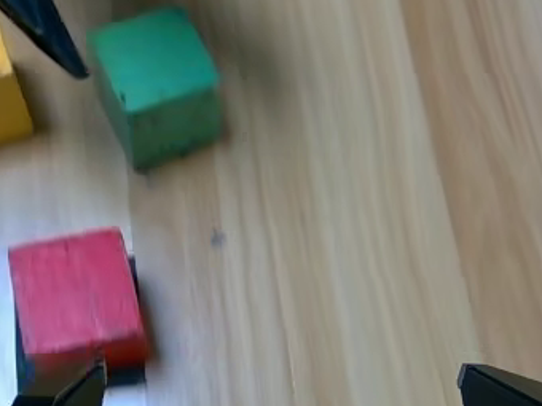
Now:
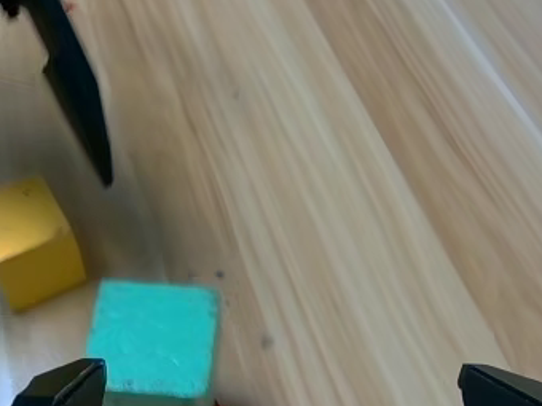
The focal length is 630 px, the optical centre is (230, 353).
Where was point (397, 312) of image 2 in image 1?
[367, 232]
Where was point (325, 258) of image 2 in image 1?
[305, 156]
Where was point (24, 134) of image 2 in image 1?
out of view
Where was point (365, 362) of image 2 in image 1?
[319, 281]
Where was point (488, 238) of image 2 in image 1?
[490, 165]
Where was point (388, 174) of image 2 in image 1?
[399, 68]
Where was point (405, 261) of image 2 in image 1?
[391, 176]
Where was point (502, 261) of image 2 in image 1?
[498, 196]
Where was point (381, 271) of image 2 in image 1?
[362, 182]
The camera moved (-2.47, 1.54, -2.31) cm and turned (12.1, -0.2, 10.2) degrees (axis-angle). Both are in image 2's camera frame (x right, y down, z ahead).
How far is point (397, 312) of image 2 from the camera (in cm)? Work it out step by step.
In image 1: (367, 232)
Lens distortion: small
Without the rotation = (367, 232) rotated by (-12.1, 0.2, -10.2) degrees = (355, 344)
Parallax in x = 355 - 397 = -42 px
Pixels from centre = 355 - 230 = 125 px
Depth = (focal length * move right - pixels from centre * move ahead) / parallax = (630 * (-2.47) - 125 * (-2.31)) / (-42) = (-1556.1 - (-288.75)) / (-42) = -1267.35 / (-42) = 30.2 cm
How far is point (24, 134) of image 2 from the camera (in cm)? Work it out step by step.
In image 1: out of view, so can't triangulate
Estimated depth ~ 35.8 cm
